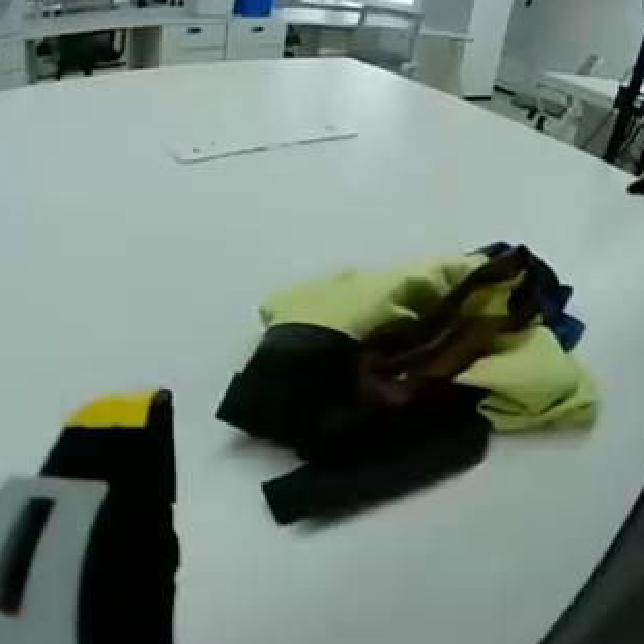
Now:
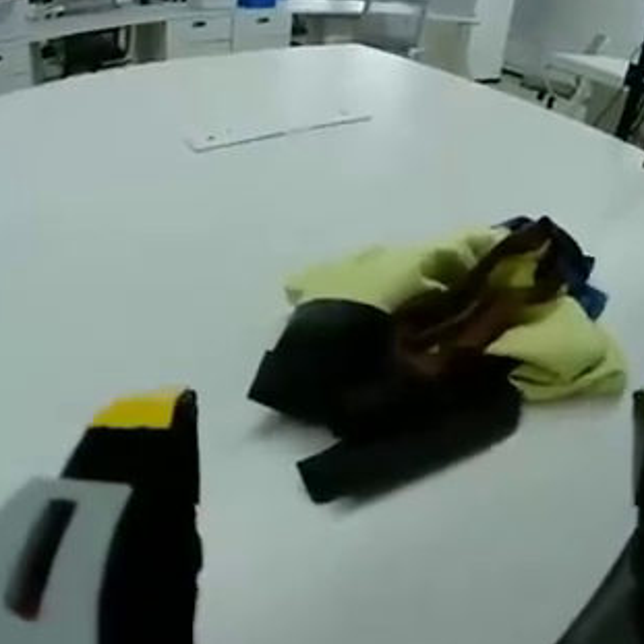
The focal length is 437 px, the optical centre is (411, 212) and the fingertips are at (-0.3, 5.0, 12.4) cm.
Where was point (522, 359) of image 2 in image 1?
[491, 389]
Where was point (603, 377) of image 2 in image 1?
[574, 409]
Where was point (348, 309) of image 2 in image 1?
[317, 334]
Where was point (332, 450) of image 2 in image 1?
[297, 473]
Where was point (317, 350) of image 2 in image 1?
[285, 374]
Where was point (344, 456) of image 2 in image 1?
[310, 480]
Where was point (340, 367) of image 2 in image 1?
[307, 391]
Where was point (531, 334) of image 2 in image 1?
[502, 364]
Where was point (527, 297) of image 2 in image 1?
[500, 326]
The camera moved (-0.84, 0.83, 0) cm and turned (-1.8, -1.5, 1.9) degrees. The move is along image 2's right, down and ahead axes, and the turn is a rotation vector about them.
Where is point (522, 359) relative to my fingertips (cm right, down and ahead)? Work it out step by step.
In image 1: (491, 389)
Lens distortion: large, but it mostly cancels out here
Without the rotation = (491, 389) rotated by (1.8, 1.5, -1.9) degrees = (507, 371)
Parallax in x = 507 - 522 = -15 px
Pixels from centre = 507 - 411 = 96 px
Depth = (focal length × move right - pixels from centre × move ahead) / parallax = (437 × (-0.84) - 96 × 0) / (-15) = (-367.08 - 0) / (-15) = -367.08 / (-15) = 24.5 cm
Right of the camera ≈ 6.6 cm
Down from the camera ≈ 8.7 cm
Offset = (right, down, depth) - fingertips = (6.6, 8.7, 24.5) - (-0.3, 5.0, 12.4) = (6.9, 3.7, 12.1) cm
Between the fingers? no
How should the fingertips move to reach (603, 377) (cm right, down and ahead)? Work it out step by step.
In image 1: (574, 409)
Lens distortion: too large to triangulate
Estimated depth ≈ 25.6 cm
Right of the camera ≈ 12.8 cm
Down from the camera ≈ 11.0 cm
Offset = (right, down, depth) - fingertips = (12.8, 11.0, 25.6) - (-0.3, 5.0, 12.4) = (13.1, 6.0, 13.2) cm
Between the fingers? no
